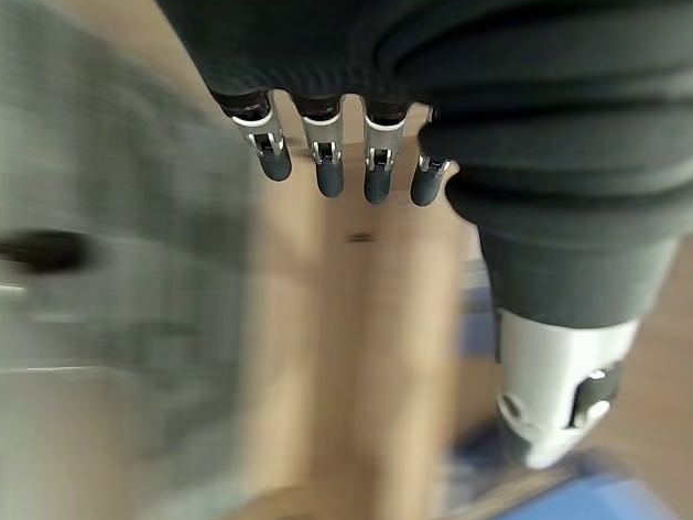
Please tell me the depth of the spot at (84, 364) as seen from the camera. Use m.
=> 0.596
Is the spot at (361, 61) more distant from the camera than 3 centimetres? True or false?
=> true
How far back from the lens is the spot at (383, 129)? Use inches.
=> 5.4
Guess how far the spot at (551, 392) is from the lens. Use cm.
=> 7.2
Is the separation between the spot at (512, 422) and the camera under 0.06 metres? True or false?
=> false
